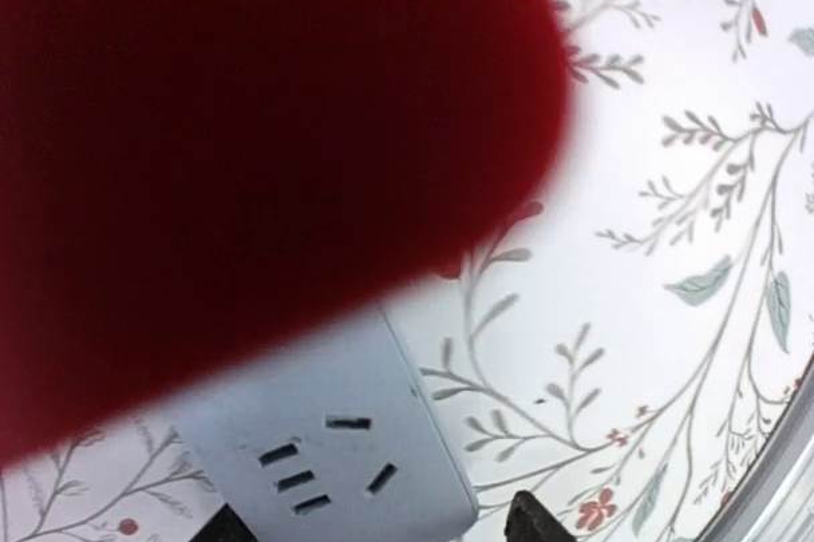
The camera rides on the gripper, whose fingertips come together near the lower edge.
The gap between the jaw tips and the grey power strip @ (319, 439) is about 3 centimeters.
